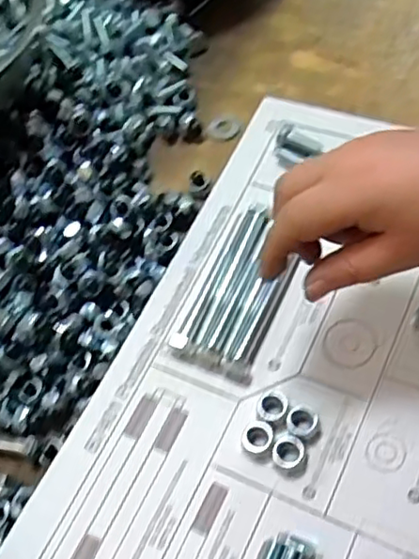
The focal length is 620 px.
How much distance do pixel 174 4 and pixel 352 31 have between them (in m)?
0.15

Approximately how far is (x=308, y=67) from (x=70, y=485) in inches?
14.56

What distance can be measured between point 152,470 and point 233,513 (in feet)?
0.17

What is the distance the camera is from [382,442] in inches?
13.14

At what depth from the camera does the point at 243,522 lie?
323 millimetres

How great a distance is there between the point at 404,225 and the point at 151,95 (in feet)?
0.99

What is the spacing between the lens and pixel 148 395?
37.1cm

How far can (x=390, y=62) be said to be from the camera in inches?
19.71

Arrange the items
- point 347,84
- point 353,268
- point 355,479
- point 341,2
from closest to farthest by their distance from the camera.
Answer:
point 353,268 < point 355,479 < point 347,84 < point 341,2

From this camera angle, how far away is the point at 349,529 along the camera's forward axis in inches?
12.30

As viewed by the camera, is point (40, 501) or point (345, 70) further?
point (345, 70)

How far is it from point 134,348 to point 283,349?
0.09m

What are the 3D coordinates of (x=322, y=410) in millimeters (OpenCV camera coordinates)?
(64, 75, 348)

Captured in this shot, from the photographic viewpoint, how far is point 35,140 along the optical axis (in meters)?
0.43

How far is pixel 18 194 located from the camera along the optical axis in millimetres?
424

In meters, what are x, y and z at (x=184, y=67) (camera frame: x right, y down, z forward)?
(-0.021, -0.174, 0.523)

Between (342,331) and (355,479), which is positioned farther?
(342,331)

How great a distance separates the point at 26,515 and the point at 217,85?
356mm

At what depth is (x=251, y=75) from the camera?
510 mm

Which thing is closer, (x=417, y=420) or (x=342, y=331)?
(x=417, y=420)

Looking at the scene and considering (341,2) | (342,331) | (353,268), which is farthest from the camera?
(341,2)

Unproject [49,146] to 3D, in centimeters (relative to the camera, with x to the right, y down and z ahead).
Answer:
(-11.3, -9.3, 44.1)

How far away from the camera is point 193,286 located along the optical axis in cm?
40.3
